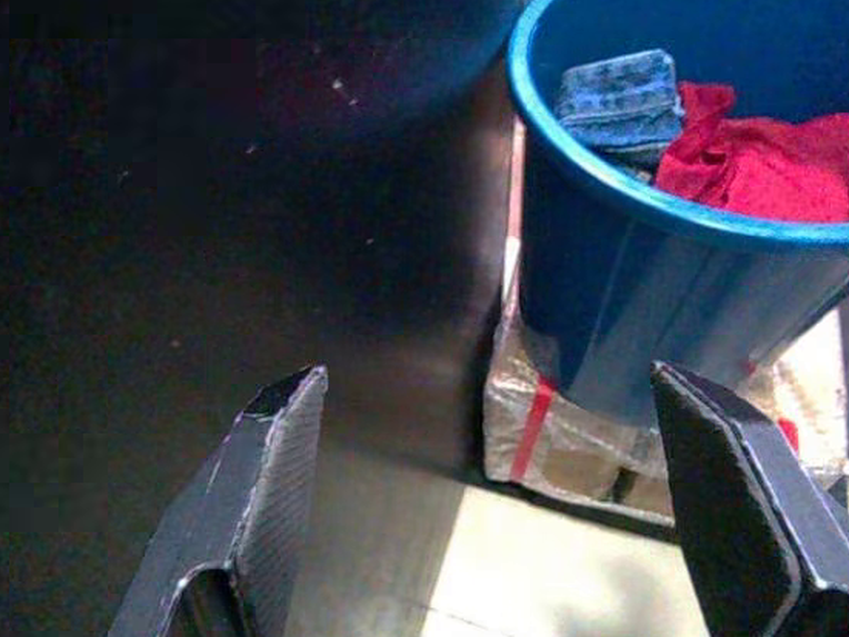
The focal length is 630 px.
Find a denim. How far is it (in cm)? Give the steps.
Position in the image: (617, 102)
Opposite edges: (609, 59), (630, 164)
Span in the image = sqrt((630 - 609)^2 + (164 - 59)^2) = 107 px
Physical span ≈ 8.1 cm
Depth = focal length * physical span / span in the image = 630 * 8.1 / 107 = 47.7 cm
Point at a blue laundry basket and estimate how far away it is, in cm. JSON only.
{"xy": [638, 275], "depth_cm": 38.7}
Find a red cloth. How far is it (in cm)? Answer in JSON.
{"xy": [761, 167], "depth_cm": 48.8}
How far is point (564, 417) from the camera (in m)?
0.592
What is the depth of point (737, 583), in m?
0.079
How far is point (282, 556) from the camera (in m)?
0.086
